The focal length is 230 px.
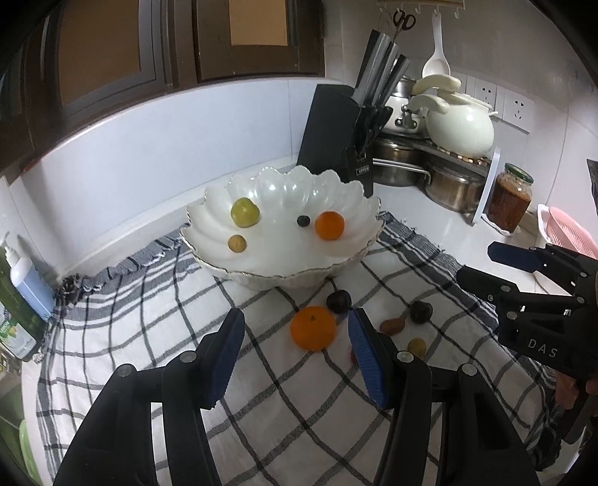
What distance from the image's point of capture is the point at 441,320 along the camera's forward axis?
23.7 centimetres

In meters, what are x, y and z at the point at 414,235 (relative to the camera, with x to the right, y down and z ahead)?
(0.205, -0.032, 0.361)

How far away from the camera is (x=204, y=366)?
71mm

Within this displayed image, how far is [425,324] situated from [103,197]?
1.705 ft

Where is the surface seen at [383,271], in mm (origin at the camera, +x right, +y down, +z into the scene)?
(122, 25, 306)

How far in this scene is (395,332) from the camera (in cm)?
22.9

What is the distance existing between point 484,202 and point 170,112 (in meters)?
0.599

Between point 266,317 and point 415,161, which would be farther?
point 415,161

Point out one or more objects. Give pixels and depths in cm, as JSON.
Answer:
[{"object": "scalloped bowl", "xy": [283, 278], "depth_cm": 22.3}, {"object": "loose orange", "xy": [313, 333], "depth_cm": 21.0}, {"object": "checked cloth", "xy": [149, 321], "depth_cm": 25.0}]

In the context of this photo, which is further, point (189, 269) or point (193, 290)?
point (189, 269)

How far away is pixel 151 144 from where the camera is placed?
0.981ft

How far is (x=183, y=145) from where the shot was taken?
0.342 m

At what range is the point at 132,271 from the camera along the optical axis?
0.318 meters

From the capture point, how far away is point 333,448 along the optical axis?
0.480 ft

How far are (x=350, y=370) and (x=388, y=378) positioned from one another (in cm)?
15.8

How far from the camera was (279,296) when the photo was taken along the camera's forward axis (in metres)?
0.281

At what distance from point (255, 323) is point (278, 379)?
0.243 ft

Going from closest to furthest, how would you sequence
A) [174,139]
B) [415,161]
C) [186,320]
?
1. [186,320]
2. [174,139]
3. [415,161]
